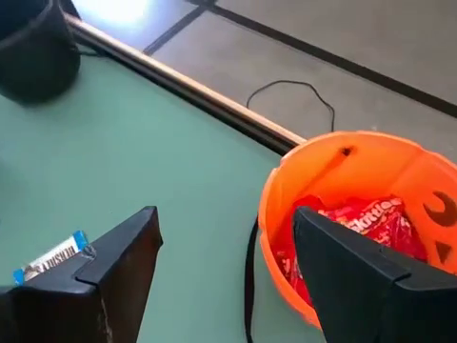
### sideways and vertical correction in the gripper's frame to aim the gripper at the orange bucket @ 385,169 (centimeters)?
The alignment correction needed for the orange bucket @ 385,169 in the gripper's own frame is 16.8 cm right and 4.7 cm down.

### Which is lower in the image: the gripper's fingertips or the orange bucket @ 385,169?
The gripper's fingertips are lower in the image.

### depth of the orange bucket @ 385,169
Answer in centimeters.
From where the picture was taken, the orange bucket @ 385,169 is about 30.2 cm away.

